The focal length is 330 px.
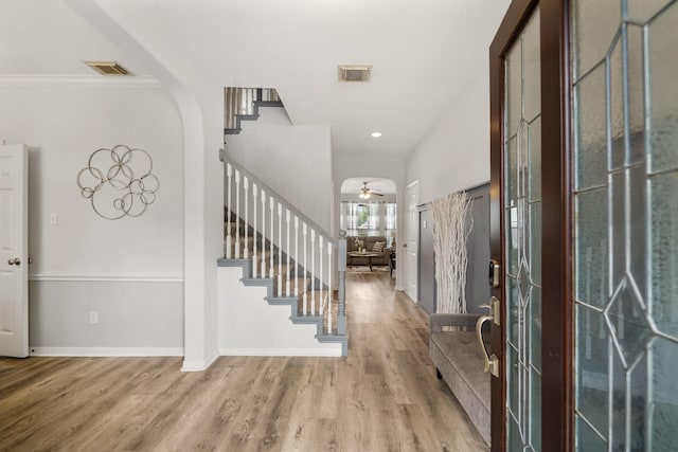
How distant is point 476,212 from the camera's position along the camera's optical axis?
331 cm

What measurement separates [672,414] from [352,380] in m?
2.40

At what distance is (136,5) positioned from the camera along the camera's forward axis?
2.06 metres

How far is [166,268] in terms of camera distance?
3.24 m

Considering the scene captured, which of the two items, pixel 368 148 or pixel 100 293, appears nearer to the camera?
pixel 100 293

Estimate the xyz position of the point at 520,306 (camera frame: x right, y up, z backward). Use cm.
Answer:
(61, -27, -112)

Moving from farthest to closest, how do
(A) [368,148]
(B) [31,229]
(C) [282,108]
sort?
(A) [368,148], (C) [282,108], (B) [31,229]

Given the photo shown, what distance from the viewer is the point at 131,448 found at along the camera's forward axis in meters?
1.89

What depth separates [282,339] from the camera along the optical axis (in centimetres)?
329

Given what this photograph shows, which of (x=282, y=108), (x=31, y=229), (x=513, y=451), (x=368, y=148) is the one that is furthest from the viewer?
(x=368, y=148)

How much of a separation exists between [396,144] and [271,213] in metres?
3.02

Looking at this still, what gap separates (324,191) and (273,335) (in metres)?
2.29

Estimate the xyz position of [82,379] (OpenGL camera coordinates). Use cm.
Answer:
(-211, -126, -274)

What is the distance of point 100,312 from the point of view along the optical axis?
3.22 meters

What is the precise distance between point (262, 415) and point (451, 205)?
96.2 inches

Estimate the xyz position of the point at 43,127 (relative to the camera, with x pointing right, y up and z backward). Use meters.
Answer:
(-2.86, 0.95, -3.23)

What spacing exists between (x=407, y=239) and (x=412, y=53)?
417 cm

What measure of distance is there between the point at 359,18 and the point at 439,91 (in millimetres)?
1485

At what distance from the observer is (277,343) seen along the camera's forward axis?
3293mm

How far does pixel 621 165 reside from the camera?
678mm

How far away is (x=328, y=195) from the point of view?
4902mm

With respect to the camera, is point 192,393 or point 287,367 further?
point 287,367

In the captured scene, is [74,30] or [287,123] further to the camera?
[287,123]
